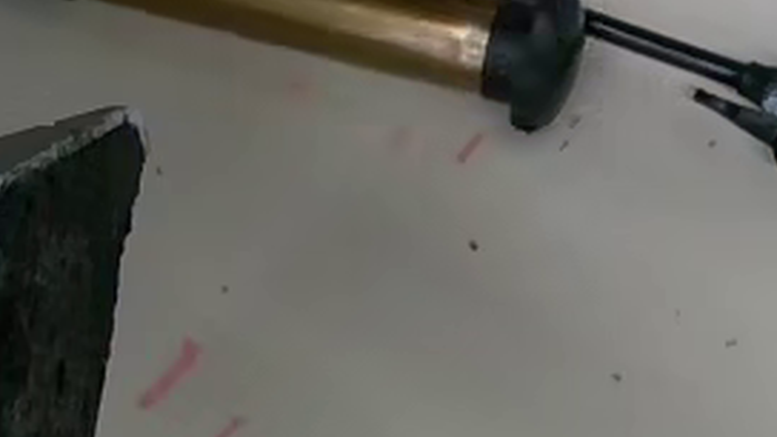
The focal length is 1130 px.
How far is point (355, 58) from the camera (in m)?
0.31
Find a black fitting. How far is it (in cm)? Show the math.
Position in the image: (538, 35)
Endpoints: (489, 39), (577, 61)
Size in pixels = √((577 - 489)² + (61 - 39)²) = 91 px
Physical size ≈ 2.4 cm
Depth = focal length × physical size / size in pixels = 1130 × 2.4 / 91 = 29.8 cm
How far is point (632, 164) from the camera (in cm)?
30.2
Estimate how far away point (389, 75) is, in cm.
31.3
